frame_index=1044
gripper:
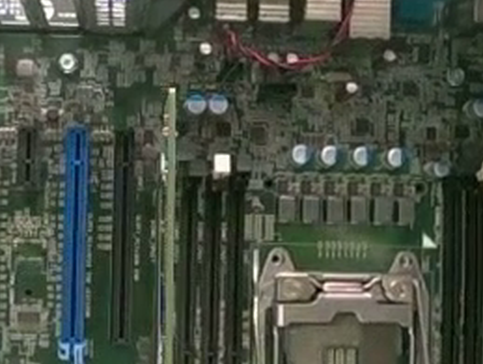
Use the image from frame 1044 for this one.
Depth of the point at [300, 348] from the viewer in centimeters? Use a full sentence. Looking through the camera, the point at [300, 348] is about 32.0 cm away.
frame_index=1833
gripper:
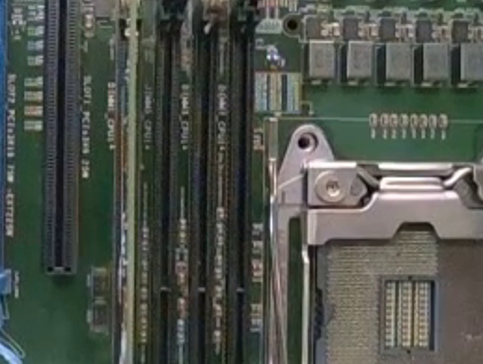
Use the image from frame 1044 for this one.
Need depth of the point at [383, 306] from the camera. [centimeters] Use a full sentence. Looking through the camera, the point at [383, 306] is about 32.4 cm away.
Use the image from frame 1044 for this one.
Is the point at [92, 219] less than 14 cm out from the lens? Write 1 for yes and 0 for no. 0
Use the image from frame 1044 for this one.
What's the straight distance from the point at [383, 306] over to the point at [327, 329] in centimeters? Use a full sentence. A string stretched from the point at [383, 306] to the point at [327, 329] would measure 2.5 cm.
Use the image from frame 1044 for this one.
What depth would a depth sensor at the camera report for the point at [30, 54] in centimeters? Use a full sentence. From where the picture was taken, the point at [30, 54] is about 31.2 cm away.
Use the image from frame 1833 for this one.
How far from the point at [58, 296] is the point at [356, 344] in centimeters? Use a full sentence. The estimated distance from the point at [58, 296] to the point at [356, 344] is 8.4 cm.
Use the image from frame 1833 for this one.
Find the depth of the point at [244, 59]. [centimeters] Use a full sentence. The z-distance from the camera to the point at [244, 59] is 20.7 cm.
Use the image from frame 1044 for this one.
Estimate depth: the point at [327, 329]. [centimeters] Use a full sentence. Relative to the camera, the point at [327, 329] sits at a depth of 32.2 cm.
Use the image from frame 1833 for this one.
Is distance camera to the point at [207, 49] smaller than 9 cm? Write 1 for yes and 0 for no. 0
